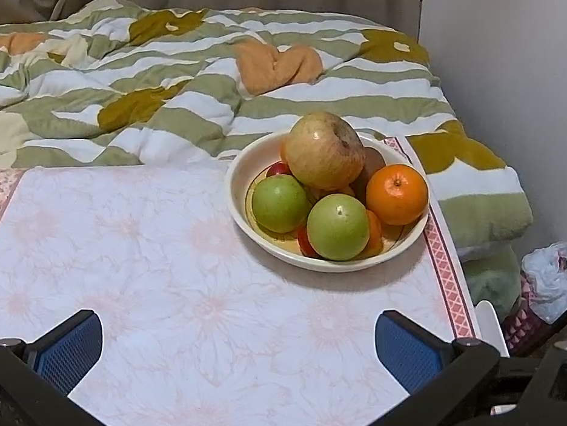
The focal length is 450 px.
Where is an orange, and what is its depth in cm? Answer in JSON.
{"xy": [395, 189], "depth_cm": 38.6}
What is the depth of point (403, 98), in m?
0.913
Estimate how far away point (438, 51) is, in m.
1.229
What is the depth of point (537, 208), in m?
0.813
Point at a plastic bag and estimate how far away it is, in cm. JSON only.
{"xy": [557, 271], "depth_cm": 68.4}
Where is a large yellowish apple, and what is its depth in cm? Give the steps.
Position in the image: (324, 151)
Endpoints: (294, 126), (354, 179)
Span in pixels = √((354 − 294)² + (179 − 126)²) = 80 px
Physical span ≈ 7.1 cm
Distance from the camera = focal length × physical span ÷ span in pixels = 450 × 7.1 ÷ 80 = 39.9 cm
